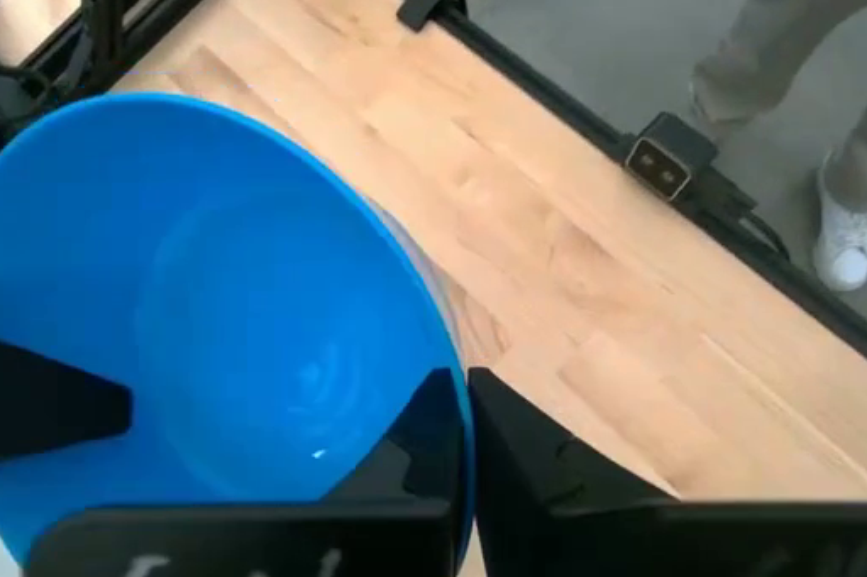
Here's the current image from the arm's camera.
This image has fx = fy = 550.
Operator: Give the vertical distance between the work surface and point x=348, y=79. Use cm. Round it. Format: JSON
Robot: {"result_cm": 0}
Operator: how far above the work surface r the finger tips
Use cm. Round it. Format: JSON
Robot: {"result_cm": 29}
